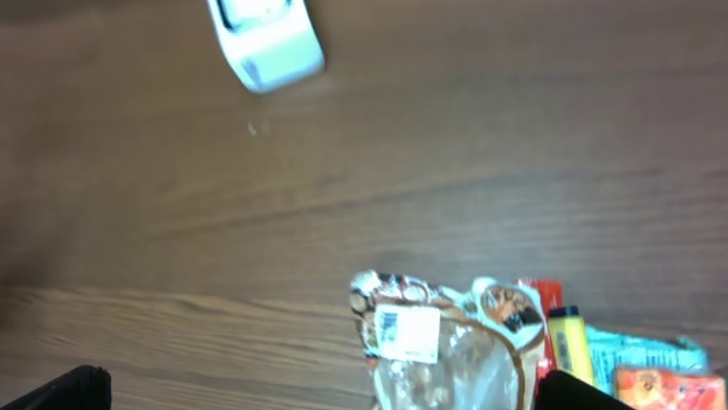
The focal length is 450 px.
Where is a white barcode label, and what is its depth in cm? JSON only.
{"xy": [410, 332], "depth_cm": 33.8}
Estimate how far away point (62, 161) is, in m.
0.54
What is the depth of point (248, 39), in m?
0.42
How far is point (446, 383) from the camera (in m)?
0.33
